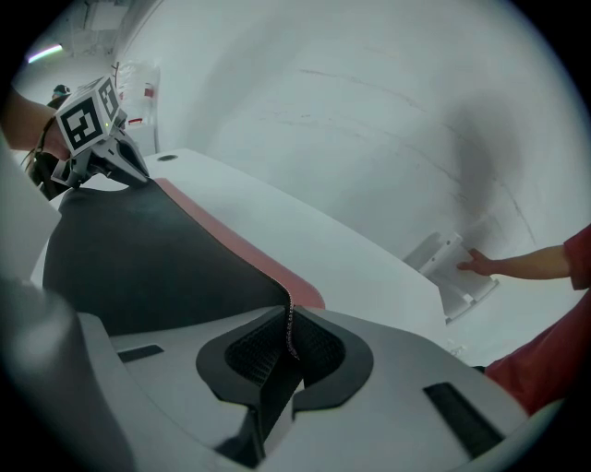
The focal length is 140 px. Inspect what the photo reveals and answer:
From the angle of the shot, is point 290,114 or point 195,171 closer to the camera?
point 195,171

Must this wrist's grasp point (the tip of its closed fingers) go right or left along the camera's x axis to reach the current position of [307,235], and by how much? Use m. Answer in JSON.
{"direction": "right", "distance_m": 0.029}

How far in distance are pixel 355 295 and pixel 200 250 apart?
0.185 m

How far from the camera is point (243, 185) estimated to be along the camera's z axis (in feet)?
0.909

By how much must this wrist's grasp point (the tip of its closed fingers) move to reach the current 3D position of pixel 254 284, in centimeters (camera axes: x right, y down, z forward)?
(-3.0, -0.6, 2.1)

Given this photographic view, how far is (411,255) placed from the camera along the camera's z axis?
0.370 meters

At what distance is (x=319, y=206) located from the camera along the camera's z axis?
424 millimetres

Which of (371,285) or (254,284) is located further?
(371,285)

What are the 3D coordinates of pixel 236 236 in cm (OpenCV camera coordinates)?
(-7.0, 0.1, 16.7)

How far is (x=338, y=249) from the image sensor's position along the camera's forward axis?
0.206 metres

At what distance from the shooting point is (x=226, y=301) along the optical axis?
11.5 centimetres

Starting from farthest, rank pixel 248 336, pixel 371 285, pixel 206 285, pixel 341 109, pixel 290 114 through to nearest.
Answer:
pixel 290 114 > pixel 341 109 > pixel 371 285 > pixel 206 285 > pixel 248 336

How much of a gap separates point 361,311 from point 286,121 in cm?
47.8

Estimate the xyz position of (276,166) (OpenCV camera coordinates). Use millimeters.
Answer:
(-53, -225, 423)

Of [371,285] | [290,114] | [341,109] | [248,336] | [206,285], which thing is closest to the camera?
[248,336]

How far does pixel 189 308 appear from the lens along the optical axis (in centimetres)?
10.5

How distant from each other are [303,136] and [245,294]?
41.2 cm

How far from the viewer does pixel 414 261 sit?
36.2 centimetres

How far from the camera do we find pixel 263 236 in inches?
7.33

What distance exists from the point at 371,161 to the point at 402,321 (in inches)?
13.91

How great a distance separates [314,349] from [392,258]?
23.4 centimetres

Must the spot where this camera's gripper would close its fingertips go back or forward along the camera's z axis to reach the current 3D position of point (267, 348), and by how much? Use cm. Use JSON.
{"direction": "back", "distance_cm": 3.0}

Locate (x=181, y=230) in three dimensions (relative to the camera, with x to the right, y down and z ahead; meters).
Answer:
(-0.133, -0.005, 0.140)

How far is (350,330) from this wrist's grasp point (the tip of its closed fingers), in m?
0.056

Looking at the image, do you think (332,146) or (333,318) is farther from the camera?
(332,146)

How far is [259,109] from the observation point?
0.347m

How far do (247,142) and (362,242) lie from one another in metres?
0.478
